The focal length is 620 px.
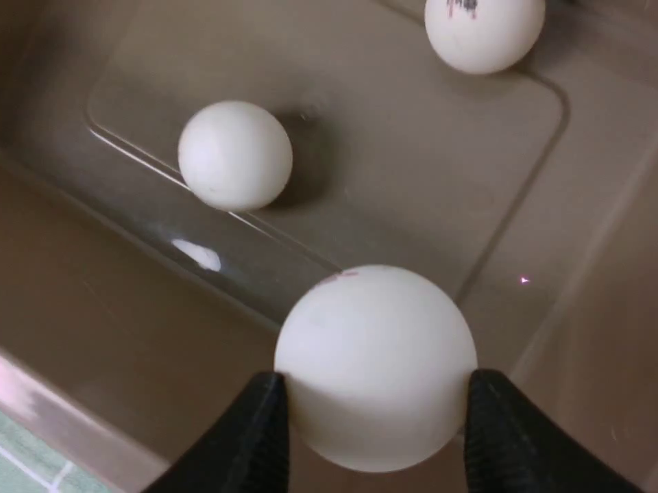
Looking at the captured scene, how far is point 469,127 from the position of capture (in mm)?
241

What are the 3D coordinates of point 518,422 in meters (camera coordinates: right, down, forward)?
(0.028, 0.026, 0.091)

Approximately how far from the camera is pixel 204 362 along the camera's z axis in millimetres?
205

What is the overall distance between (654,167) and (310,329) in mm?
170

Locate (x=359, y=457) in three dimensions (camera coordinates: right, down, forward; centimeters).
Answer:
(0.5, 3.8, 11.1)

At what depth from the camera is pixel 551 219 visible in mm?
233

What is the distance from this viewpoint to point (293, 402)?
113mm

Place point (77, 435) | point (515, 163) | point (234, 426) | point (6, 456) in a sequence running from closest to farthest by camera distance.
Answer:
point (234, 426) → point (77, 435) → point (515, 163) → point (6, 456)

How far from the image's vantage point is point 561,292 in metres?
0.230

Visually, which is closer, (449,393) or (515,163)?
(449,393)

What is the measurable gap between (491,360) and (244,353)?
3.67 inches

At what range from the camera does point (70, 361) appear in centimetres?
17.8

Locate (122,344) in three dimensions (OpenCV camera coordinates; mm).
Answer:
(-64, 30, 195)

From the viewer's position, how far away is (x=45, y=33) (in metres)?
0.272

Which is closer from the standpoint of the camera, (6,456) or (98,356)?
(98,356)

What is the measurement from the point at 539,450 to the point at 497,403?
14 millimetres

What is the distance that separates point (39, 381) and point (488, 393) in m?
0.123

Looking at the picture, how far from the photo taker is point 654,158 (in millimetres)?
224

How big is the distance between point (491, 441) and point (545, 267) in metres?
0.149

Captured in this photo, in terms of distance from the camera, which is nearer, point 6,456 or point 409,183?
point 409,183

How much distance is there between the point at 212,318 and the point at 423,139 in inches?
4.22

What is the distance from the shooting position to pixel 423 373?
107 mm

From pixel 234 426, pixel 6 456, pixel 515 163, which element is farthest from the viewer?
pixel 6 456
